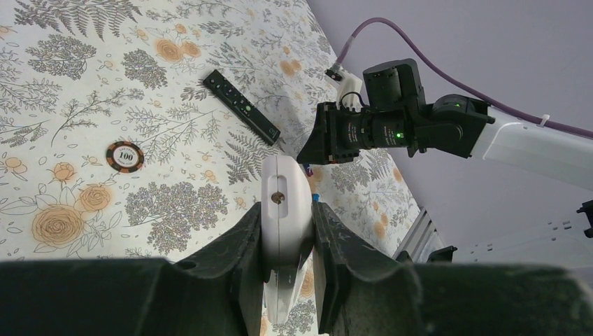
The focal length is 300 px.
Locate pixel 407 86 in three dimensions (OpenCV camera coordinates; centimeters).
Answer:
(14.2, -11.0, 38.8)

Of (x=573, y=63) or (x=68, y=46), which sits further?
(x=573, y=63)

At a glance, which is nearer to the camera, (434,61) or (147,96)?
(147,96)

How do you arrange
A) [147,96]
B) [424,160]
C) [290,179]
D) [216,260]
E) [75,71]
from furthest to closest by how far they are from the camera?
[424,160] > [147,96] > [75,71] > [290,179] > [216,260]

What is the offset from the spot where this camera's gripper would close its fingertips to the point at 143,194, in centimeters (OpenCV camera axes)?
(-17.9, 0.9, 20.3)

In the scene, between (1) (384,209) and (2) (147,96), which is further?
(1) (384,209)

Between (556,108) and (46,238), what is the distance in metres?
0.873

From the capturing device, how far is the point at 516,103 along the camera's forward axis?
0.660m

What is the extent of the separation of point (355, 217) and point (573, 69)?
0.520 meters

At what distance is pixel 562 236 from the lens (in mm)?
398

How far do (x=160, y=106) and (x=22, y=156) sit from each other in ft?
0.534

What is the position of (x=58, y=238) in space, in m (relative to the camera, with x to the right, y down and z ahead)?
(-0.229, 0.064, 0.285)

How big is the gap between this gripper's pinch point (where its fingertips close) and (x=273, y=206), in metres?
0.036

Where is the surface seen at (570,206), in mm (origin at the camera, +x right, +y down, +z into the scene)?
(607, 78, 663)

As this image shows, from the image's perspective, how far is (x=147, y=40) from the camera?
434 millimetres

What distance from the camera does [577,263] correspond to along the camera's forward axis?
0.383 m

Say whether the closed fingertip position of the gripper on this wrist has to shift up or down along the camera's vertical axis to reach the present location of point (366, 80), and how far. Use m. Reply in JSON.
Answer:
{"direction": "up", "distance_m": 0.141}

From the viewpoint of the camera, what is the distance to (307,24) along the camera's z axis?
0.781 metres

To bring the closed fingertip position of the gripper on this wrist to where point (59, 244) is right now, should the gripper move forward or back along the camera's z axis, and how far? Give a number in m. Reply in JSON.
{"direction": "forward", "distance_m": 0.134}

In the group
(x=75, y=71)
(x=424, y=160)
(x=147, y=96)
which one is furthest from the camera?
(x=424, y=160)

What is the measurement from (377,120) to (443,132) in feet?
0.298

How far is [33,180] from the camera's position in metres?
0.288

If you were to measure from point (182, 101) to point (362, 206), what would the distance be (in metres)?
0.416

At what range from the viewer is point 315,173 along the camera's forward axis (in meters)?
0.582

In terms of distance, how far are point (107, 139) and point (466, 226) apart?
0.843 m

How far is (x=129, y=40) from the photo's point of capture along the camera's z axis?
16.28 inches

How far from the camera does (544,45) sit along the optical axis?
603 mm
